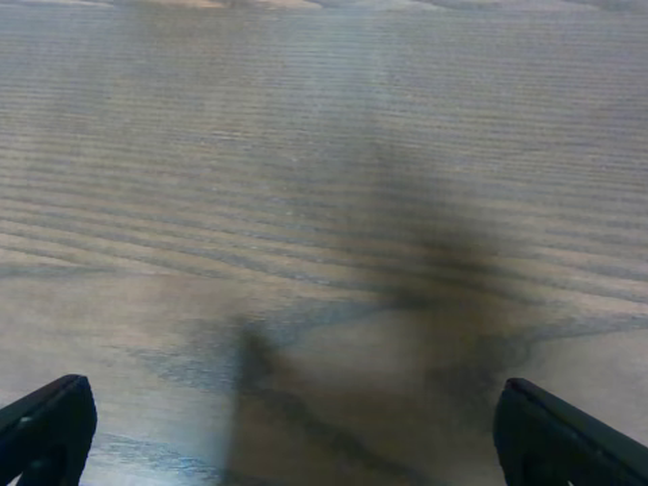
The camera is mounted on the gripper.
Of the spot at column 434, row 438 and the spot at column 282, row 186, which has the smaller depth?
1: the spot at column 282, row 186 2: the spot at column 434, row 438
2
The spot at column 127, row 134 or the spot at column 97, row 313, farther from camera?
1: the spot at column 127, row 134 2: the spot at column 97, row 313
1
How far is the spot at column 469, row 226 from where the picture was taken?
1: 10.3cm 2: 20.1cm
2
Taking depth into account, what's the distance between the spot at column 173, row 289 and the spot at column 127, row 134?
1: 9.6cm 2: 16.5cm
1
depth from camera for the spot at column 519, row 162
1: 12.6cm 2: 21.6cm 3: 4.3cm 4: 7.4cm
2
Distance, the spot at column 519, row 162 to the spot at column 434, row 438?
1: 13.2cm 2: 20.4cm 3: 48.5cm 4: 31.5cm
1
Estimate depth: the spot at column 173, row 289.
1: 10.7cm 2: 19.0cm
2
